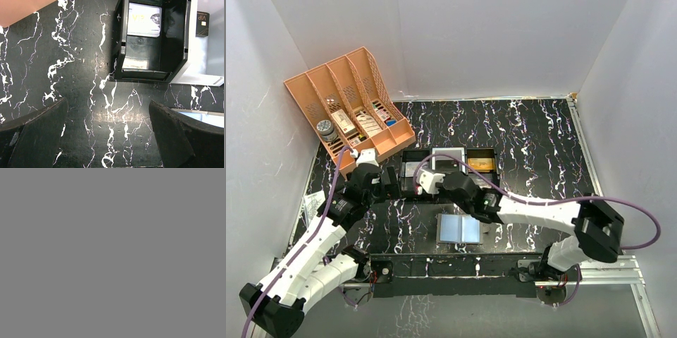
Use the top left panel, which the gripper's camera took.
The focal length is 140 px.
| the dark card seen at (x=202, y=24) to the surface at (x=146, y=42) straight line (cm) | 14.3 |
| the black tray seen at (x=121, y=52) range from camera (cm) | 21.8 |
| the dark card seen at (x=202, y=24) observed depth (cm) | 31.3 |
| farther from camera (the surface at (x=57, y=34) vs the surface at (x=195, y=59)) | surface at (x=195, y=59) |
